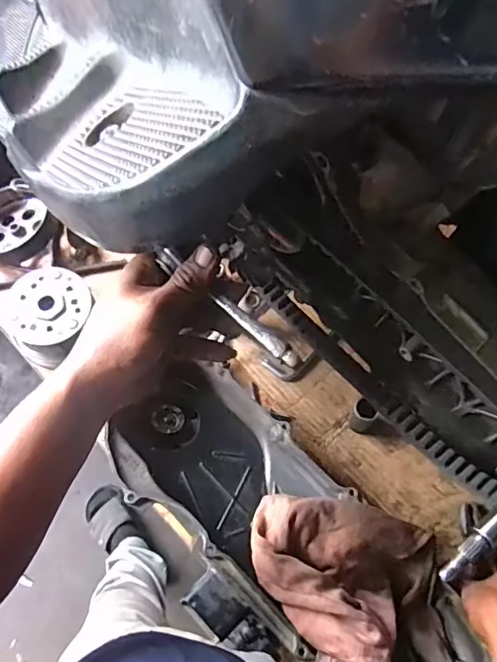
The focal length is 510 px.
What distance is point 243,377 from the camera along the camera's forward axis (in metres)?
0.65

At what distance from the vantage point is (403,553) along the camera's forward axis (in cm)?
46.8

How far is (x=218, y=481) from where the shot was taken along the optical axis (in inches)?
20.90

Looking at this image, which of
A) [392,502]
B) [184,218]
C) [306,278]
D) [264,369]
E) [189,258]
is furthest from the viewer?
[264,369]

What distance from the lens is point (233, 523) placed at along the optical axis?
1.658 ft

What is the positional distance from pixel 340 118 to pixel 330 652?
1.336 ft

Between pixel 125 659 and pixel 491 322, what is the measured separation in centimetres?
33.9

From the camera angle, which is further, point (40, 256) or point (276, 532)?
point (40, 256)

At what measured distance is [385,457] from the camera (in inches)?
23.63

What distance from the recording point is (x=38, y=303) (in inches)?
24.12

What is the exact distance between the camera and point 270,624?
42.1cm

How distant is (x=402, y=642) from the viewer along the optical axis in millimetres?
443

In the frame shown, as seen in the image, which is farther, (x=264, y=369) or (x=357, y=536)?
(x=264, y=369)

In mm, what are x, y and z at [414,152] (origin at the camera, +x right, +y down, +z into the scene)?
(81, -86, 266)

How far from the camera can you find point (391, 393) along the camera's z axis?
1.401 feet

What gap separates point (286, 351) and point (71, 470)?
17.6cm

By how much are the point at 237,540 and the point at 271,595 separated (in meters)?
0.07

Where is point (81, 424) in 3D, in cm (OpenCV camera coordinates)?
(-11.5, 6.5, 33.9)

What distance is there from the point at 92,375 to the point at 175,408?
23.8 cm

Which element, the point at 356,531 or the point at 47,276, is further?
the point at 47,276

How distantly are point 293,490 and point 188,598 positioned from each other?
0.15 m

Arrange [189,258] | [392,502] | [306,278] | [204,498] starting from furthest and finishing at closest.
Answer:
[392,502] → [204,498] → [306,278] → [189,258]

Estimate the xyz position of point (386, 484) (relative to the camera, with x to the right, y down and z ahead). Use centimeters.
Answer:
(16.1, 18.3, 58.6)
